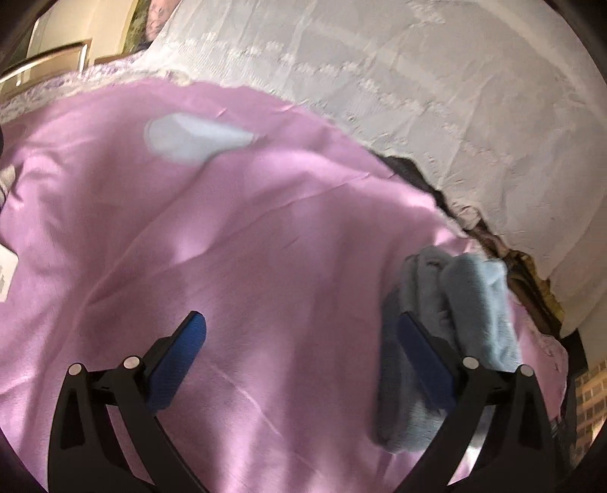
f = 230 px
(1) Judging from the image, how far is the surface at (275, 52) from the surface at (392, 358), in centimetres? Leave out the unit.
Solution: 69.3
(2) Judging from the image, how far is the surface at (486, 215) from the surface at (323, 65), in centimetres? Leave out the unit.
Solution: 57.0
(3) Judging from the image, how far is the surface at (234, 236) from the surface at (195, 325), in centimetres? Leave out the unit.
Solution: 10.1
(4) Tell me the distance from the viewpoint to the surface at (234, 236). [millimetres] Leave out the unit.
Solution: 187
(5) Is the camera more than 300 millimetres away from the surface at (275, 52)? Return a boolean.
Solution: true
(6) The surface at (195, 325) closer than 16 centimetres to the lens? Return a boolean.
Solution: true
